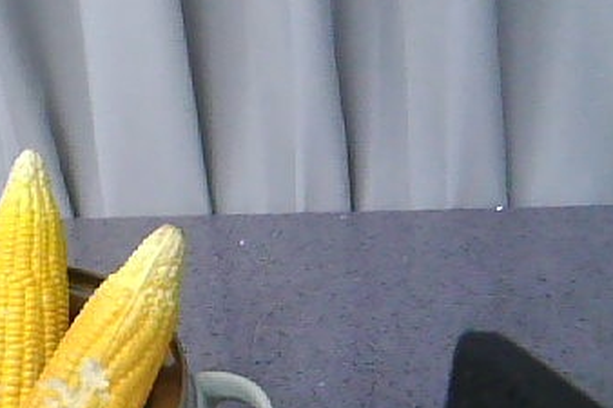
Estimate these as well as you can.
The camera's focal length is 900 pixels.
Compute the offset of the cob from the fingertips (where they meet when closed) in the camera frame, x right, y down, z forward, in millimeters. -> (-74, 30, 319)
